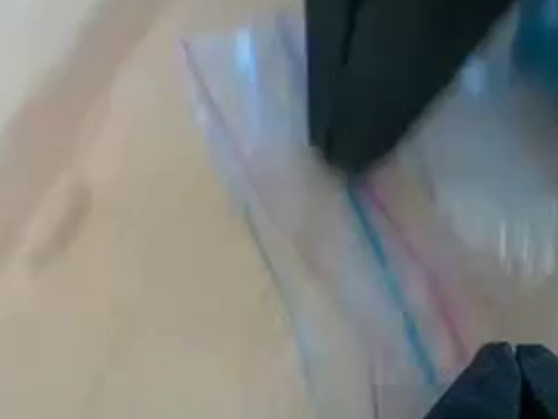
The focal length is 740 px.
Figure out the depth difference between the spot at [12, 117] and the closer spot at [490, 358] Answer: 5.7 cm
How far does the camera sit from the spot at [522, 40]? Answer: 13.6 cm
Now find how far the spot at [12, 117] is from the spot at [522, 40]. Answer: 9.6 cm
Tell me the distance between the spot at [62, 246] and the spot at [490, 358]. Answer: 7.6 cm
